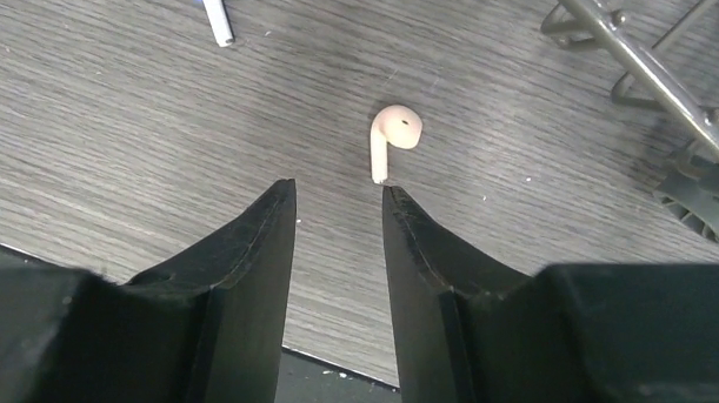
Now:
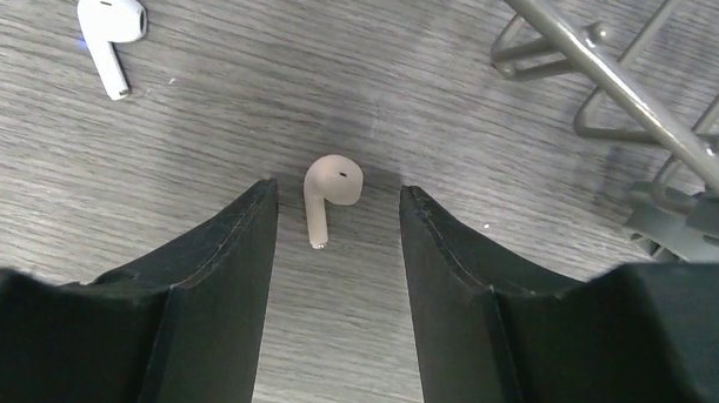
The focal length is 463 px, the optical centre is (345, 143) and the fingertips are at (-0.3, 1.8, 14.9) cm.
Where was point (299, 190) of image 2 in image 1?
[367, 133]
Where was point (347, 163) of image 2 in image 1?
[409, 113]
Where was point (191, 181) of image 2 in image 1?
[277, 118]
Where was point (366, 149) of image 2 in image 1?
[427, 103]
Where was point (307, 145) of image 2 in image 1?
[376, 95]
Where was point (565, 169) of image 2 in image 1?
[608, 135]
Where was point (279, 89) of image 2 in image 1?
[356, 46]
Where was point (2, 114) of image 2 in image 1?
[135, 53]
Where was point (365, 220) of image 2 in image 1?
[420, 163]
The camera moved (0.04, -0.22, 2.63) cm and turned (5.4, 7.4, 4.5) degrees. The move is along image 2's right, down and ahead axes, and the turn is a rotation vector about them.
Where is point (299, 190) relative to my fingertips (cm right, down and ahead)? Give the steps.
Same point in image 1: (367, 133)
Lens distortion: small
Corrected for the turn = (367, 133) rotated by (-5.4, -7.4, -4.5) degrees = (308, 177)
Parallax in y = 177 − 190 = -13 px
Pixels from centre = 177 − 143 = 34 px
Depth = (focal length × move down − pixels from centre × move ahead) ÷ parallax = (463 × (-0.22) − 34 × 2.63) ÷ (-13) = (-101.86 − 89.42) ÷ (-13) = -191.28 ÷ (-13) = 14.7 cm
Right of the camera = (x − centre x) × depth ÷ focal length = (299 − 345) × 14.7 ÷ 463 = -1.5 cm
Down from the camera = (y − centre y) × depth ÷ focal length = (190 − 143) × 14.7 ÷ 463 = 1.5 cm
From the fingertips = (right, down, depth) − fingertips = (-1.5, 1.5, 14.7) − (-0.3, 1.8, 14.9) = (-1.2, -0.3, -0.2) cm
Between the fingers? yes
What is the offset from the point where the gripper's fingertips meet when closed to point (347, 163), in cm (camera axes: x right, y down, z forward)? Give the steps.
Same point in image 1: (409, 113)
Lens distortion: small
Corrected for the turn = (409, 113) rotated by (-5.4, -7.4, -4.5) degrees = (348, 154)
Parallax in y = 154 − 163 = -9 px, too small to triangulate
Depth ≈ 15.1 cm
Right of the camera = (x − centre x) × depth ÷ focal length = (347 − 345) × 15.1 ÷ 463 = 0.1 cm
Down from the camera = (y − centre y) × depth ÷ focal length = (163 − 143) × 15.1 ÷ 463 = 0.7 cm
From the fingertips = (right, down, depth) − fingertips = (0.1, 0.7, 15.1) − (-0.3, 1.8, 14.9) = (0.4, -1.1, 0.2) cm
Between the fingers? maybe
